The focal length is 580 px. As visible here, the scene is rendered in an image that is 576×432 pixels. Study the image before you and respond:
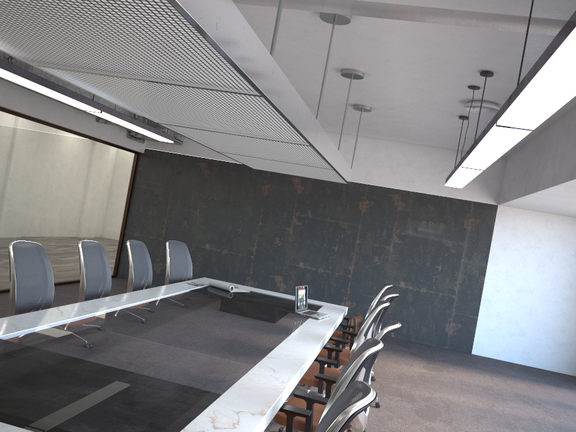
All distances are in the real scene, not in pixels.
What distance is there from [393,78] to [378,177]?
4.14 m

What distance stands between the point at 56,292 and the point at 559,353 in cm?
801

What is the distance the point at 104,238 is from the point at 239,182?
2.64 meters

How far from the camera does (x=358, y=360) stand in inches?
109

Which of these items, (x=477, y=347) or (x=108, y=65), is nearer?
(x=108, y=65)

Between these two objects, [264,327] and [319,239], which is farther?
[319,239]

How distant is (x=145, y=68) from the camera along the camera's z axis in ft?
9.37

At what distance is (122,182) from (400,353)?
5.80 metres

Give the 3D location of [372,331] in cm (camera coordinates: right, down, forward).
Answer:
(85, 118, 587)

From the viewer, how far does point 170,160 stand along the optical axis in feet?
35.7

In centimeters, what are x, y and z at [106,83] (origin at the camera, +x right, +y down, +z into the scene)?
(-109, -80, 346)

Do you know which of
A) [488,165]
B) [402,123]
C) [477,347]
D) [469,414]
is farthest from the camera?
[477,347]

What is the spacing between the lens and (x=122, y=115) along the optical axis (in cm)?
650

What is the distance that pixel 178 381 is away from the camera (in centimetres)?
307

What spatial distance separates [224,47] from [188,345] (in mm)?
2275

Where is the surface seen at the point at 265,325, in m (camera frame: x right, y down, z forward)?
(-0.20, 0.96, 5.05)

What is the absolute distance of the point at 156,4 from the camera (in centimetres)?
186

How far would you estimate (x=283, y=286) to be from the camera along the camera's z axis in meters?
10.4

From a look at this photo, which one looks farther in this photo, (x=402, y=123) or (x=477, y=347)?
(x=477, y=347)

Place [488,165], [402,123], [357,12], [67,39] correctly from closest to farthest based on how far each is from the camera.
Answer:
1. [67,39]
2. [357,12]
3. [488,165]
4. [402,123]

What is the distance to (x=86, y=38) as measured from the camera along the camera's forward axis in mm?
2453

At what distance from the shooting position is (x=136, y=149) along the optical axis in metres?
10.7

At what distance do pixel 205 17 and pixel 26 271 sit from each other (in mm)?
3110
